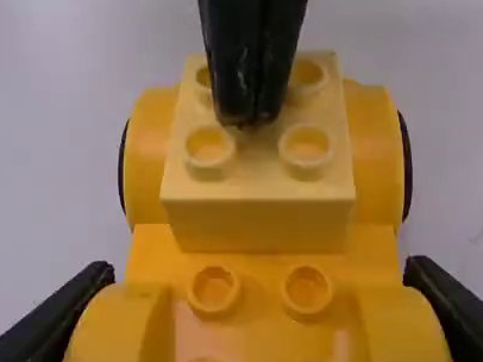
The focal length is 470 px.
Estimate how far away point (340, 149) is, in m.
0.079
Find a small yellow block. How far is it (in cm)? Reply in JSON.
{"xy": [271, 187], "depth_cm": 7.5}
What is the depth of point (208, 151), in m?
0.081
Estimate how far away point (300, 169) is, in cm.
7.5
